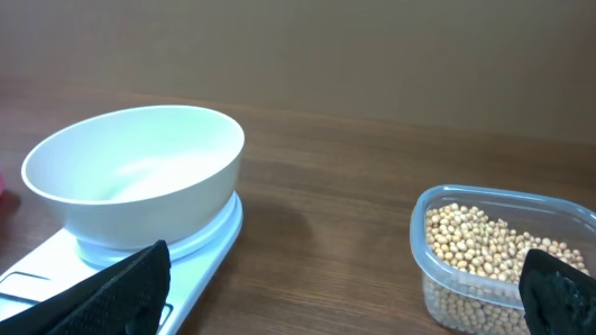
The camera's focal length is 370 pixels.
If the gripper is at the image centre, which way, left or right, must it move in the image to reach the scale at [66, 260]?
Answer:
left
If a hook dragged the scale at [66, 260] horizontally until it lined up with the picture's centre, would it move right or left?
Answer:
right
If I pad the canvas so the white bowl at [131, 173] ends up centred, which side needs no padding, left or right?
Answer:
right
